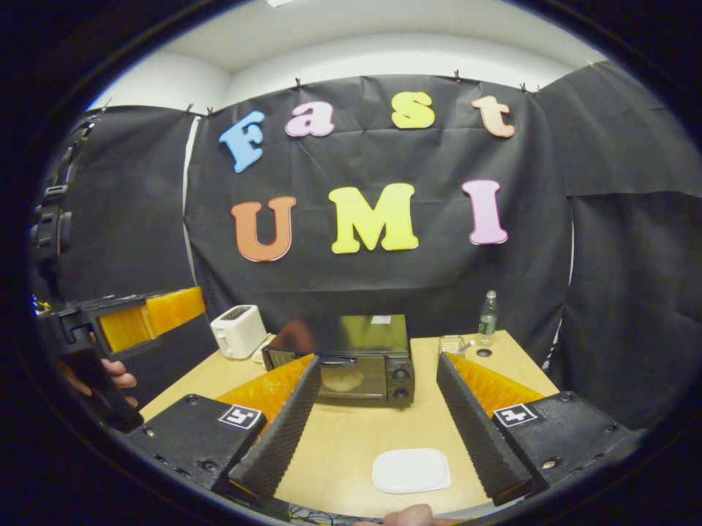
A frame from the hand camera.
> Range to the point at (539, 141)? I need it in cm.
73.0 centimetres
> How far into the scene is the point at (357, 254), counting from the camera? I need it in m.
0.971 metres
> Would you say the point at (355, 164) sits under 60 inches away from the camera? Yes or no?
yes
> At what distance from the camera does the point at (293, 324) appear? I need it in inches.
25.2 inches
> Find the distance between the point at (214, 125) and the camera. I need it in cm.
85.2 centimetres
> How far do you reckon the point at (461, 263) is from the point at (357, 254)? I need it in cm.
43.2 centimetres
